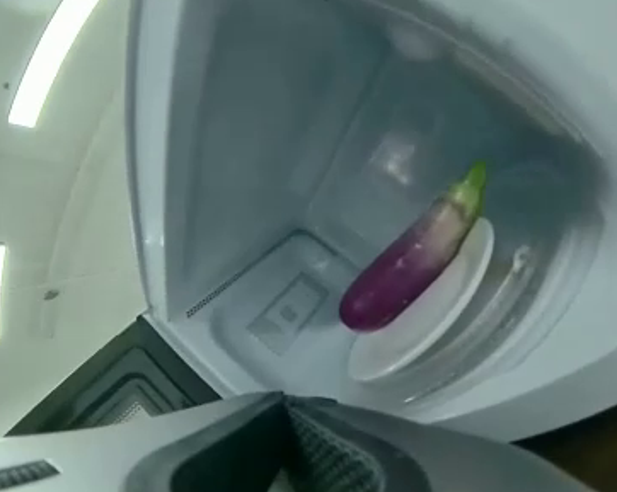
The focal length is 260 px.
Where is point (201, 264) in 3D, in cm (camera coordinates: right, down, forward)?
(-9.3, 1.6, 21.3)

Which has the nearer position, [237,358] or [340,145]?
[237,358]

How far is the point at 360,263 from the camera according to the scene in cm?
39.4

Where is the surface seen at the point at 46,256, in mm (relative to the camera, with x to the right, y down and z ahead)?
(-3101, 73, 2188)

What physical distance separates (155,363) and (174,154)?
0.664 ft

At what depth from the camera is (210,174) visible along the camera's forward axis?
0.480 feet

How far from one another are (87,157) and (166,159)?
121.60 inches

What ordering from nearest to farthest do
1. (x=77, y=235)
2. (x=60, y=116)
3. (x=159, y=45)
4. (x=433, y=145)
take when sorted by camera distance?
1. (x=159, y=45)
2. (x=433, y=145)
3. (x=60, y=116)
4. (x=77, y=235)

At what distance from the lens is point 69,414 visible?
0.147 metres

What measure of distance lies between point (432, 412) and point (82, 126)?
306.4 centimetres

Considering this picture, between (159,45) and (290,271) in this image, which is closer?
(159,45)

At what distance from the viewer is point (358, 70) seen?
0.213 metres

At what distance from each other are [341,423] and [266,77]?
0.165m

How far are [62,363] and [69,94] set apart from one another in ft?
11.392

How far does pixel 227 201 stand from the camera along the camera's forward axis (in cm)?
18.6

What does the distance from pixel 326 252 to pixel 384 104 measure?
0.222 meters

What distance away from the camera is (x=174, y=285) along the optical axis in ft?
0.629

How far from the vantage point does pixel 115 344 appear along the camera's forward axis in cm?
19.8

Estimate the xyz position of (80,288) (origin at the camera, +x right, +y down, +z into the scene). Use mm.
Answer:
(-3210, 568, 2817)

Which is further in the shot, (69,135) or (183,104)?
(69,135)

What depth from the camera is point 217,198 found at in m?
0.170

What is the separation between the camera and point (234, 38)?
3.59 inches

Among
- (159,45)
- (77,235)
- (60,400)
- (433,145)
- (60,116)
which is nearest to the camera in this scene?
(159,45)
